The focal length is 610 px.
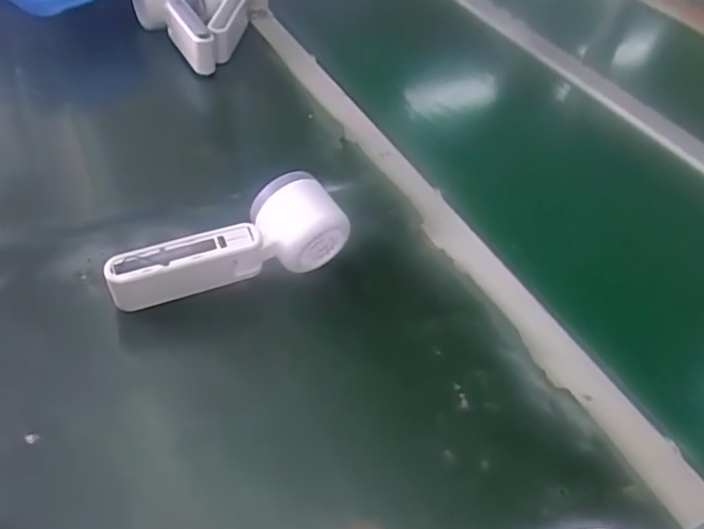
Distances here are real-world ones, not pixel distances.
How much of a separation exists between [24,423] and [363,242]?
267 millimetres

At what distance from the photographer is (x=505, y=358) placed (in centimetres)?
41.6

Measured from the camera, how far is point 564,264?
4.462ft

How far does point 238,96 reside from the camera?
61.7cm

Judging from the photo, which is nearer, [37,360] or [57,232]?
[37,360]

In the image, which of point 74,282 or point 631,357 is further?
point 631,357

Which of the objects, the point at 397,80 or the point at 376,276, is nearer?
the point at 376,276

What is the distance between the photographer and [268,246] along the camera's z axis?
0.425 metres

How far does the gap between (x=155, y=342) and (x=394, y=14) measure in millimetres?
866

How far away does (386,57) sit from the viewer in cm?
116.5

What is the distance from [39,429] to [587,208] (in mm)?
1180

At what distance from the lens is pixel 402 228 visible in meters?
0.495

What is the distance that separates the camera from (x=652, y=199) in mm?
1225

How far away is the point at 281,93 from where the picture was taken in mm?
606

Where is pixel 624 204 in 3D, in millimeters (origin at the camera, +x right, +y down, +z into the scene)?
(556, -123, 1251)

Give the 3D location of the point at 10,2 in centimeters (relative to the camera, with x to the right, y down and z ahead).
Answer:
(-32.5, -24.9, 58.4)

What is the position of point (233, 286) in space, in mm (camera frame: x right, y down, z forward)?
(-87, 16, 449)

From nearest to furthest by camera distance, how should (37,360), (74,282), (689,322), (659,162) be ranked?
1. (37,360)
2. (74,282)
3. (659,162)
4. (689,322)

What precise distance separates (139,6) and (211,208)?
0.287 m

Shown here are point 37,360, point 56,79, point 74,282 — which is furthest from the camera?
point 56,79

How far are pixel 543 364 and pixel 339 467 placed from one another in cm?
15.5

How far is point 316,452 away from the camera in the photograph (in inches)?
14.06

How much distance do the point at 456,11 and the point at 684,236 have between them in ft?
2.063
